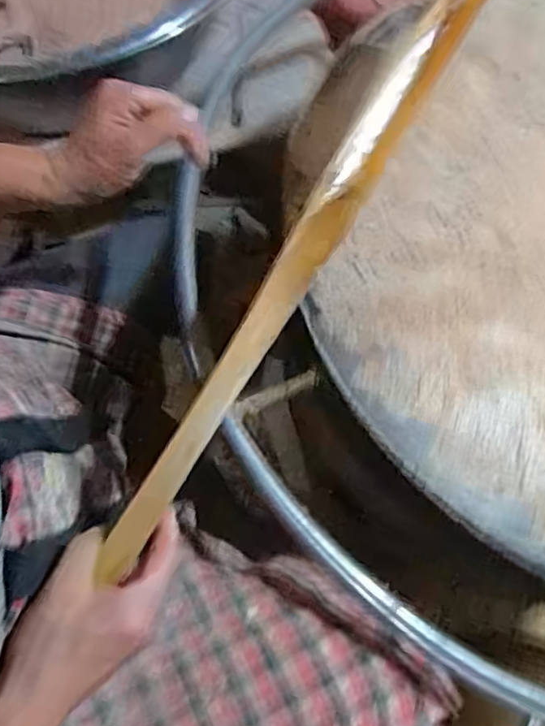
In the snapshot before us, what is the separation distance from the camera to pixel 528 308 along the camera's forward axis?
1.613 feet

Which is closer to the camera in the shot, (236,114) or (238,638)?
(238,638)

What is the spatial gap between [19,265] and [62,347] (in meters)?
0.108

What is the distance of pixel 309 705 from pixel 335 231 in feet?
1.092

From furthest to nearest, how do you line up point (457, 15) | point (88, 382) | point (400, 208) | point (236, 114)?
point (236, 114), point (88, 382), point (400, 208), point (457, 15)

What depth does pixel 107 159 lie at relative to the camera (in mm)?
432

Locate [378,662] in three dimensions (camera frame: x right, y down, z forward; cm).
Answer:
(7.7, 21.7, 44.4)

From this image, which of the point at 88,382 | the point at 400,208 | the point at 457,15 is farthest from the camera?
the point at 88,382

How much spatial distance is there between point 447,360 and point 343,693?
0.252 m

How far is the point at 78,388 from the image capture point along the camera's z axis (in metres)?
0.627

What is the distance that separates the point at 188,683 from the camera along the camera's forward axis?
1.412 feet

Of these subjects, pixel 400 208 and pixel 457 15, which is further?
pixel 400 208

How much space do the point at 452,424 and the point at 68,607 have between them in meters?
0.287

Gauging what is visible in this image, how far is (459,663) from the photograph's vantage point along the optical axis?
0.418 metres

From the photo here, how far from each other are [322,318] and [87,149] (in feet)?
0.699

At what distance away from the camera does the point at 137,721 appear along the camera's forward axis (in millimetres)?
420

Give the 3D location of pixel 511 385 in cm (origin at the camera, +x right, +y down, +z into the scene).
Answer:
(18.2, 1.7, 46.2)

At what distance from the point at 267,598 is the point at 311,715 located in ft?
0.270

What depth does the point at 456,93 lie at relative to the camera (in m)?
0.566

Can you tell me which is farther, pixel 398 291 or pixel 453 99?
pixel 453 99

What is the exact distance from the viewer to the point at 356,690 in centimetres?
43.3

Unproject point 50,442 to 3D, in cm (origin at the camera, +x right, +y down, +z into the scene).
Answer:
(-16.6, 5.9, 45.8)

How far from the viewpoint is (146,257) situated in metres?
0.824
